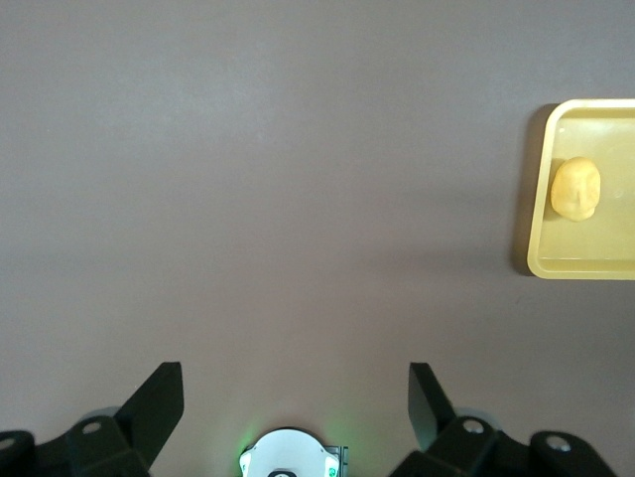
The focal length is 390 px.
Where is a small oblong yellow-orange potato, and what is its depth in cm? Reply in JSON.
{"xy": [576, 181], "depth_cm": 54.5}
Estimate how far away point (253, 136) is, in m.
0.591
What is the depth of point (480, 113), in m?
0.562
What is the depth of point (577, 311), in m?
0.626
